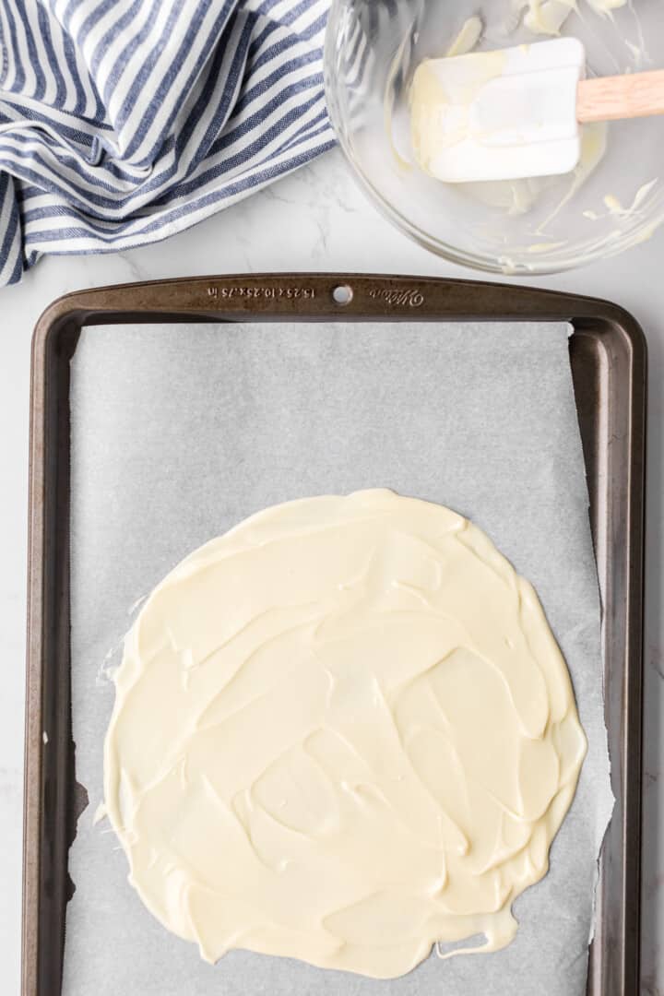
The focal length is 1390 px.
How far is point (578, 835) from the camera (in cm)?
66.8
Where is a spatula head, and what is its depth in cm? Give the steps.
Location: (500, 112)
Opposite edges: (412, 136), (575, 91)
Apparent size = √((575 - 412)² + (136 - 91)²) = 169 px
Physical size ≈ 7.3 cm
Distance from the camera = focal length × physical size / apparent size = 1390 × 7.3 / 169 = 60.0 cm
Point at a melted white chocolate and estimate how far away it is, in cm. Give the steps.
Location: (339, 737)
Opposite edges: (192, 941), (487, 538)
Apparent size = √((487 - 192)² + (941 - 538)²) = 499 px
Physical size ≈ 23.9 cm
Distance from the camera = focal length × physical size / apparent size = 1390 × 23.9 / 499 = 66.6 cm
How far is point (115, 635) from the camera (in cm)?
67.4
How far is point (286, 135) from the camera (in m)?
0.690
